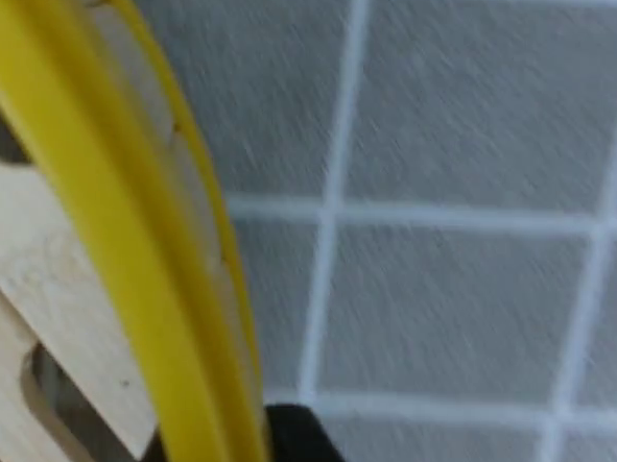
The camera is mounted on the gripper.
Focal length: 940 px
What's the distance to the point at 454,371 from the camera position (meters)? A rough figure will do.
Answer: 0.18 meters, roughly.
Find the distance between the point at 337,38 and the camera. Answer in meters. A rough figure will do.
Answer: I'd say 0.16 meters.
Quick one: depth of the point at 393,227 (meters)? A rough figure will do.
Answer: Roughly 0.17 meters.
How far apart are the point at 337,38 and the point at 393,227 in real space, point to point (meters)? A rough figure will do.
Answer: Roughly 0.04 meters.
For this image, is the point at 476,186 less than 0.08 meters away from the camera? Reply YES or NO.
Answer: NO
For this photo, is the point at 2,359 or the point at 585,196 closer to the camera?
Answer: The point at 2,359.
